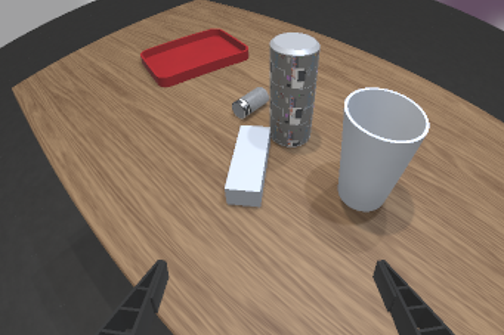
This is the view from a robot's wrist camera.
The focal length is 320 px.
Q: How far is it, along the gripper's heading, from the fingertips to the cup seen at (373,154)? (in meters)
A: About 0.123 meters.
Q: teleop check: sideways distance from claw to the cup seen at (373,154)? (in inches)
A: Right: 3.6 inches.
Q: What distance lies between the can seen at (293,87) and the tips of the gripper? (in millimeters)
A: About 228 millimeters.
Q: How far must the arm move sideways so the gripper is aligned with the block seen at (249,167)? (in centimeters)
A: Left: 1.6 centimeters.
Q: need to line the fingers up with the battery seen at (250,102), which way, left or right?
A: Left.
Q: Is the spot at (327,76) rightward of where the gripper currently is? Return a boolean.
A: True
